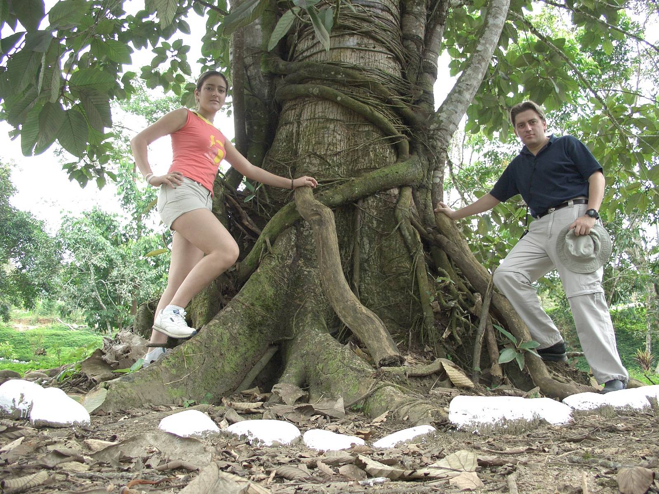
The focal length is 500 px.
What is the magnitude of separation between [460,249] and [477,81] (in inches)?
50.6

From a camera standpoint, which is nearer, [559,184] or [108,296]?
[559,184]

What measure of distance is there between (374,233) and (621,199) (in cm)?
252

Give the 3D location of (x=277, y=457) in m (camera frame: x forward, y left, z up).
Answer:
(1.50, 0.15, -0.63)

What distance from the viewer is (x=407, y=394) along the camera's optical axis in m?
2.13

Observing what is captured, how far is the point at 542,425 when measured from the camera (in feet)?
5.98

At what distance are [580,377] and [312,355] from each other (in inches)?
61.8

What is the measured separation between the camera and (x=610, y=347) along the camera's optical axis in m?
2.47

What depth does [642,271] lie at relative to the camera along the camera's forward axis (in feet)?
33.7

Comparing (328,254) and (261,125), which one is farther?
(261,125)

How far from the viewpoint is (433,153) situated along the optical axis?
3.45 m

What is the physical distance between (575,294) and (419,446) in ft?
4.81

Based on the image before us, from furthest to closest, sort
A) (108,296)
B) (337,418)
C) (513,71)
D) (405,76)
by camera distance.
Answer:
(108,296)
(513,71)
(405,76)
(337,418)

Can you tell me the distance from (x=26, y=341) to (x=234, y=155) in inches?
577

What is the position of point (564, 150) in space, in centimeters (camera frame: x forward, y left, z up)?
(277, -130, 53)

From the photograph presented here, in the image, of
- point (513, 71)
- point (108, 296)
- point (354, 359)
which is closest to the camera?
point (354, 359)

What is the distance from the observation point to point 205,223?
253 centimetres

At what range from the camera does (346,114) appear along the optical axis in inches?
131

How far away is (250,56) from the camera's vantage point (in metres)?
3.83

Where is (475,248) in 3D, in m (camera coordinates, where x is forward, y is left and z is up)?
(4.10, -1.20, -0.01)

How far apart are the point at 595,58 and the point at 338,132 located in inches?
381

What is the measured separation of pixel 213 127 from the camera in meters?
2.78
